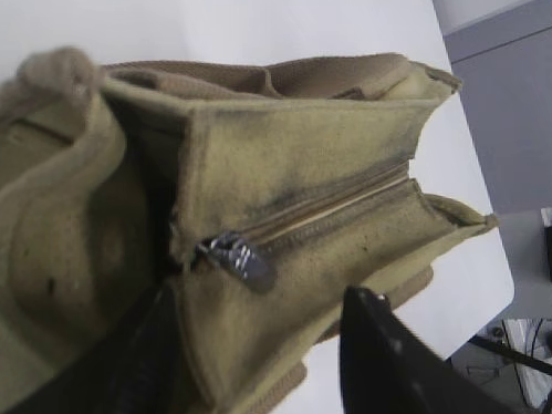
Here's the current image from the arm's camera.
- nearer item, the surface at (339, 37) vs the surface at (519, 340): surface at (339, 37)
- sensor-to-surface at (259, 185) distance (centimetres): 14.3
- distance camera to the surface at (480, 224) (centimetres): 25.7
